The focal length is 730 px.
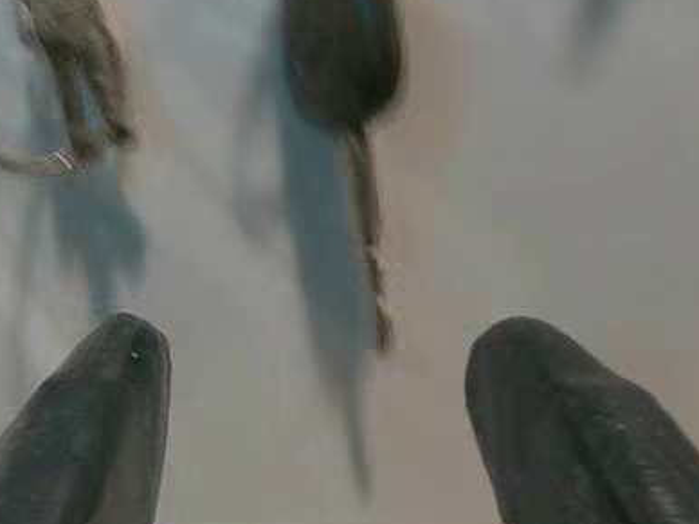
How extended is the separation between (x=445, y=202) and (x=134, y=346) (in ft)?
0.22

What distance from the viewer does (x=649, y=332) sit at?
129 millimetres

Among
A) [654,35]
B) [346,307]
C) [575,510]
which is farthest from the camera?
[346,307]

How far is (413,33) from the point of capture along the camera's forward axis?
0.13 metres

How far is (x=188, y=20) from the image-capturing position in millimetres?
141

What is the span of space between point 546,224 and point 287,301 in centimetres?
5.3

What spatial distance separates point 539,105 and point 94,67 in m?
0.08

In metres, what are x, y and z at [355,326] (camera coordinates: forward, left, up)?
(0.147, -0.001, -0.013)

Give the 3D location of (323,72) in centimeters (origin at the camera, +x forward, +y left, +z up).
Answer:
(11.7, 0.4, 3.0)

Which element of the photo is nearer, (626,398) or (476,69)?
(626,398)

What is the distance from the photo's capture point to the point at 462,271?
13.6cm

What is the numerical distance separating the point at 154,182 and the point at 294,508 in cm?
8.1

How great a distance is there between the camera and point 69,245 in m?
0.17

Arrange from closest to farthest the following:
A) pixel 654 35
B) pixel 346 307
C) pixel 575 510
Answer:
1. pixel 575 510
2. pixel 654 35
3. pixel 346 307

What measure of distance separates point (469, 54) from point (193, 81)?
53mm

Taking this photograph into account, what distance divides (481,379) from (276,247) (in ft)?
0.19

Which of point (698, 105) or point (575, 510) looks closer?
point (575, 510)

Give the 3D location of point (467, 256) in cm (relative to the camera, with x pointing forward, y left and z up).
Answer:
(13.5, -2.1, 0.1)

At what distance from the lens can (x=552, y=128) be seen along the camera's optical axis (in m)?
0.13

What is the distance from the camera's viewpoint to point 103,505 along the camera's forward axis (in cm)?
6.2

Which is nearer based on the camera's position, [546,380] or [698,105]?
[546,380]

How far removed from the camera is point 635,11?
121 millimetres

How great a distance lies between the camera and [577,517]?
0.07 meters
